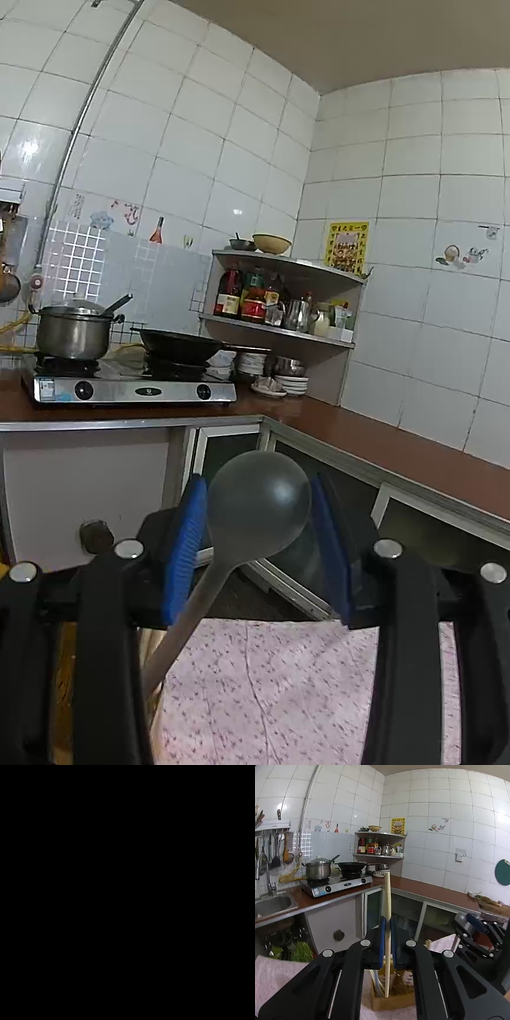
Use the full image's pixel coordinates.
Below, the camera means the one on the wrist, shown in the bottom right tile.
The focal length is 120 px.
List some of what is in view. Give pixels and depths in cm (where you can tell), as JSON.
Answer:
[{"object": "pale wooden chopstick", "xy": [387, 902]}, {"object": "steel sink", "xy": [267, 904]}, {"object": "yellow utensil holder", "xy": [393, 998]}, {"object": "gas stove", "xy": [336, 885], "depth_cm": 98.6}]

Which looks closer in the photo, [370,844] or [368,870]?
[370,844]

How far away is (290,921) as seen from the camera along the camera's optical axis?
27.79 inches

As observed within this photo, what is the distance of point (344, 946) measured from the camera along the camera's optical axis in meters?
1.228

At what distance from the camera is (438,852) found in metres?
1.463

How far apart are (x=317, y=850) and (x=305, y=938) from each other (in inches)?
37.67

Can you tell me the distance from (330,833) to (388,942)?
1522 millimetres

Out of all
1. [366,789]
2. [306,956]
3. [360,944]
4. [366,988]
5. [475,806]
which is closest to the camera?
[360,944]

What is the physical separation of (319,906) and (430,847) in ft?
4.966

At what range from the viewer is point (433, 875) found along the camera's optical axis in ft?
5.177

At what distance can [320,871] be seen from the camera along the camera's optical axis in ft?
3.053

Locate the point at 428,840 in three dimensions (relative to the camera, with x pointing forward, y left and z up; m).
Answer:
(1.501, -0.633, 0.725)

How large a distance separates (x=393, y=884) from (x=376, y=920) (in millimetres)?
516

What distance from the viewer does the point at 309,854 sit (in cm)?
111.9

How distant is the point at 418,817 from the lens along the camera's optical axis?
147.3 centimetres

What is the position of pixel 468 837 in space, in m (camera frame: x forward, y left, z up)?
(1.157, -1.095, 0.705)

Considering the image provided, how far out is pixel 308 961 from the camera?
75.5cm

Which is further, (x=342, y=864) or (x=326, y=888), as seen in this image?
(x=342, y=864)
